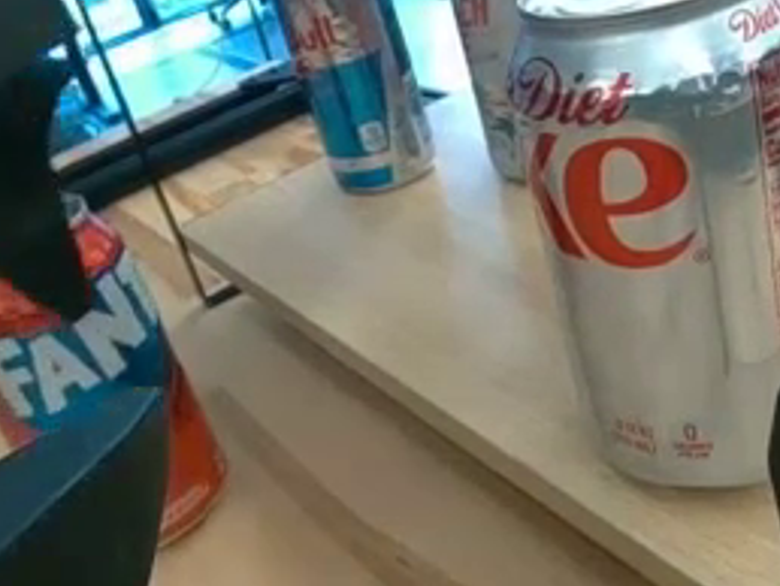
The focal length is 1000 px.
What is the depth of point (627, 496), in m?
0.261
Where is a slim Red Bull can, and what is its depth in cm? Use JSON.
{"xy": [337, 37], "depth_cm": 44.3}
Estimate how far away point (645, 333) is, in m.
0.227
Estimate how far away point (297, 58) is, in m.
0.458
